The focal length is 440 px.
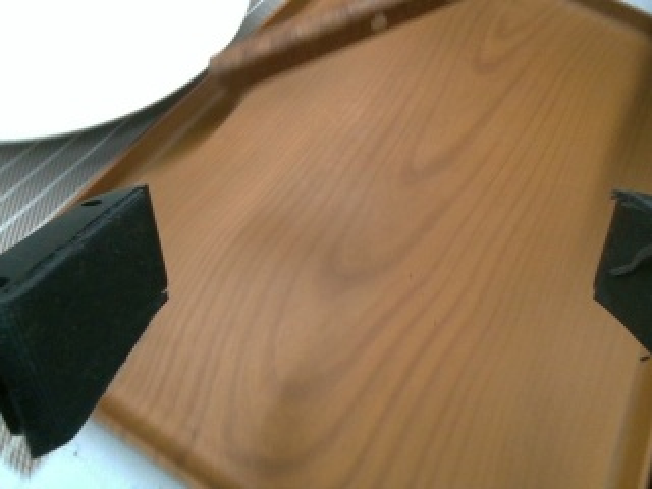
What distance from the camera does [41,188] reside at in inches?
8.60

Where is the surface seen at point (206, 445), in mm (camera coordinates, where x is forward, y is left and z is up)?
(170, 45, -77)

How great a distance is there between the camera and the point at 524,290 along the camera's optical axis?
20.5 centimetres

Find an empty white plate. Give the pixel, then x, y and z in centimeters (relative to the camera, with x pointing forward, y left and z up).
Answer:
(43, 62), at (24.2, 15.0, 9.8)

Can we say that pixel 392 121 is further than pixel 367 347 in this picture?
Yes

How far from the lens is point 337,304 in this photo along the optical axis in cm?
19.7

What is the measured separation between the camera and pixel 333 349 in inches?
7.42

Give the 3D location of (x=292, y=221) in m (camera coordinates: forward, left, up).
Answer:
(0.214, 0.016, 0.011)

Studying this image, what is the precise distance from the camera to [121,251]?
77mm

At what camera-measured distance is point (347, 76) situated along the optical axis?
0.843ft

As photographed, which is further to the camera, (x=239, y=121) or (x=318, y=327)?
(x=239, y=121)

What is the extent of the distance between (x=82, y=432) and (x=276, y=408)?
0.07m

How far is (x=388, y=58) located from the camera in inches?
10.47

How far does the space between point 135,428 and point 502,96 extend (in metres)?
0.25

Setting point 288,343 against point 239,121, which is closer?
point 288,343

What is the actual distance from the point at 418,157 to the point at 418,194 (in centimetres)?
2.3

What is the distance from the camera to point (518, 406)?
18.2 centimetres

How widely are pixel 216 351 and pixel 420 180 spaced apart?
0.426ft
